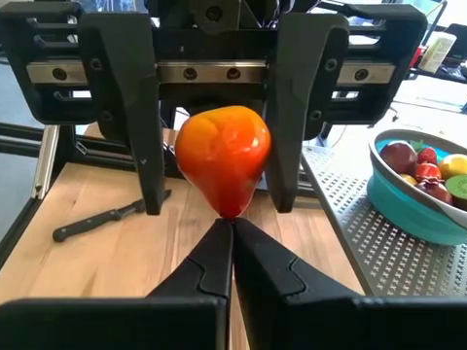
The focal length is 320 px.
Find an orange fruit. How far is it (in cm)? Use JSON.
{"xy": [223, 155], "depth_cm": 9.4}
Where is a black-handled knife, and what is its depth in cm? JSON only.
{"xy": [107, 216], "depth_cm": 51.7}
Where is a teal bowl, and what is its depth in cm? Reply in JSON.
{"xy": [394, 198], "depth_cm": 39.1}
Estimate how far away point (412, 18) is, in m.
0.130
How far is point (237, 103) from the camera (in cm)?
16.1
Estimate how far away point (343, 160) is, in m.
0.538
